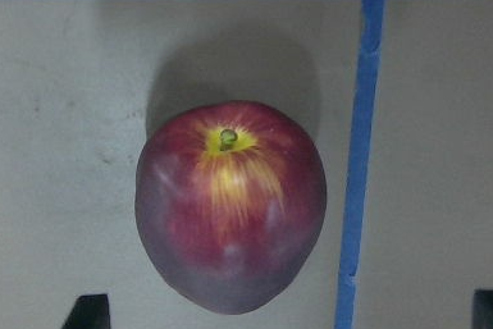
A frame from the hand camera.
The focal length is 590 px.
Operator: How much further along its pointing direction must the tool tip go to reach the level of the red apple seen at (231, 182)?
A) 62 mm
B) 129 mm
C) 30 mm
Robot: A)
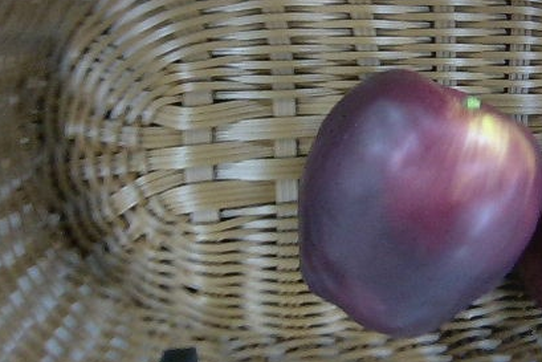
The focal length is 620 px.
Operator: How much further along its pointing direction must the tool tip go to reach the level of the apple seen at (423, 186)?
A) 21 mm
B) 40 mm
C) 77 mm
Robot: A)
